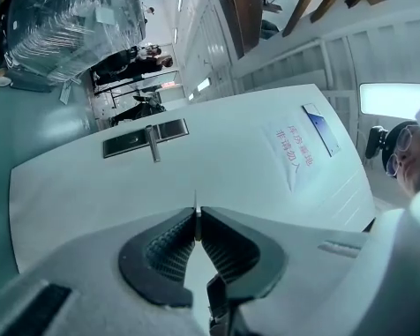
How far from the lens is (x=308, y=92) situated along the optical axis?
0.595 meters

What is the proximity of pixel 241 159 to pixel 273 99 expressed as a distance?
342mm

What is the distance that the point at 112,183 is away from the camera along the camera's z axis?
38.0 cm

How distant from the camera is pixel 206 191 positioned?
0.419 meters

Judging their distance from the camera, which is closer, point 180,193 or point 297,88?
point 180,193

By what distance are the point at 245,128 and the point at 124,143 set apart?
457 millimetres

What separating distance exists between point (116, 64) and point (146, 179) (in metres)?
2.494

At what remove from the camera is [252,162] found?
0.458 meters

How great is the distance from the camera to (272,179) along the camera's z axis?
1.487 ft

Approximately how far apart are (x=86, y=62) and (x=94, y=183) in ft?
3.135

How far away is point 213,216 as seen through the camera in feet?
0.313

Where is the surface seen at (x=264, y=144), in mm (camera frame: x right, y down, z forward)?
(202, -80, 479)

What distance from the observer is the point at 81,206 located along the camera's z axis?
34.3 cm

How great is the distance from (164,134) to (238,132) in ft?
0.885

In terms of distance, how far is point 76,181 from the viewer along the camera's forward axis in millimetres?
357

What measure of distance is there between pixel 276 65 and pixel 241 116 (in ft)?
4.635

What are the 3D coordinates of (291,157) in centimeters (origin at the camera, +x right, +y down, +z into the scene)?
(31.3, -3.2, 48.1)

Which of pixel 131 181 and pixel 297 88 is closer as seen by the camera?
pixel 131 181

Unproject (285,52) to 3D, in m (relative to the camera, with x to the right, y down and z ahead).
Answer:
(0.773, -1.053, 0.917)

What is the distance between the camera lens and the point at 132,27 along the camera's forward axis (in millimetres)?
418
